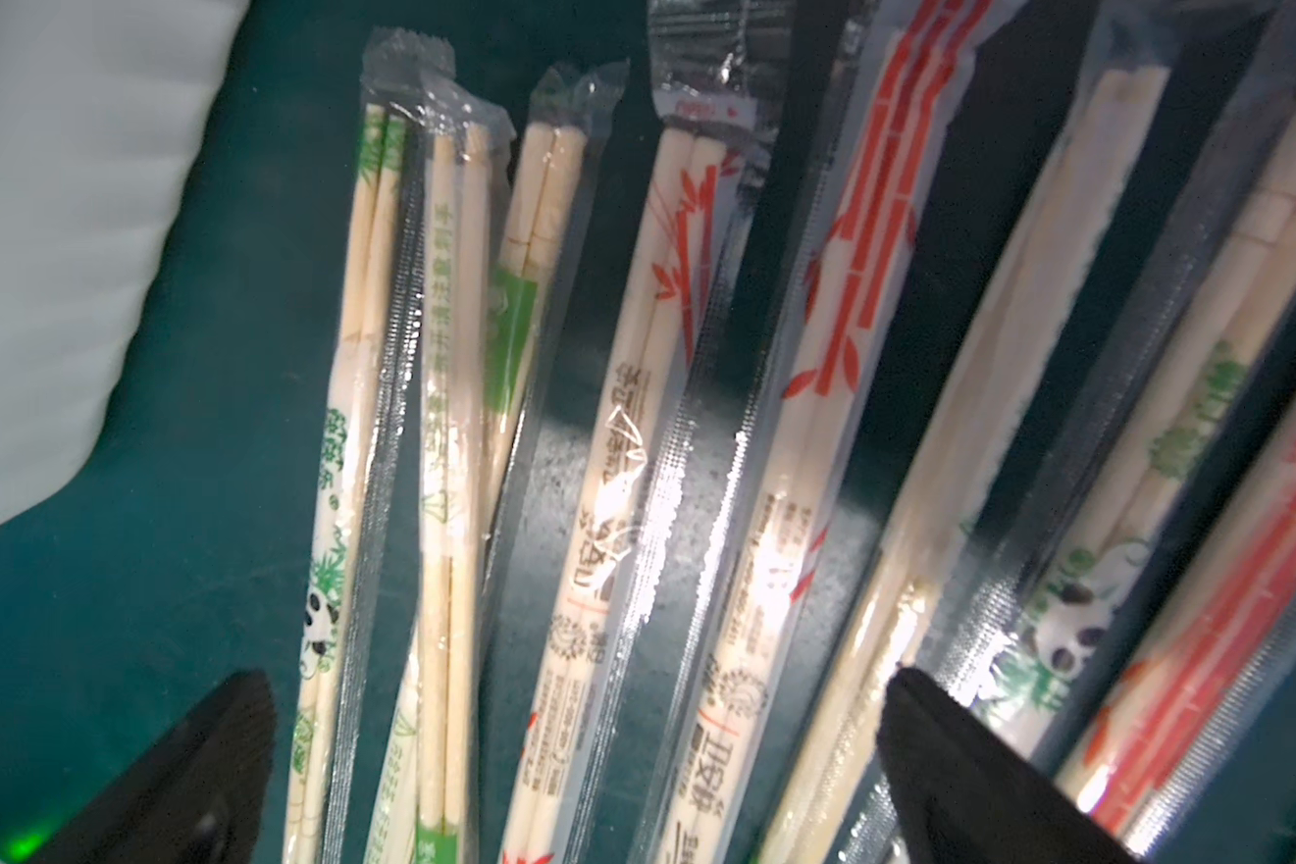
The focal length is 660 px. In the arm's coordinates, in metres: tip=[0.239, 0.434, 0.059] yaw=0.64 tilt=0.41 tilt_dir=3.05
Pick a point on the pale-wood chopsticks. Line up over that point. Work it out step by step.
Pale-wood chopsticks: at (626, 443)
Where the gripper would land: (630, 575)
Offset right in the picture ≈ -0.002 m
Offset up in the picture ≈ 0.026 m
Picture right, in the arm's axes = (cos(yaw), sin(yaw)) = (cos(0.64), sin(0.64)) = (0.802, 0.597)
Picture up, in the arm's axes = (-sin(yaw), cos(yaw)) = (-0.597, 0.802)
Move = offset right × picture right + offset up × picture up = -0.002 × (0.802, 0.597) + 0.026 × (-0.597, 0.802) = (-0.017, 0.020) m
New position = tip + move = (0.239, 0.434) + (-0.017, 0.020) = (0.222, 0.454) m
Distance to move = √((-0.017)² + 0.020²) = 0.026 m
Lined up already (within 0.02 m)? 0.026 ≥ 0.02, so no
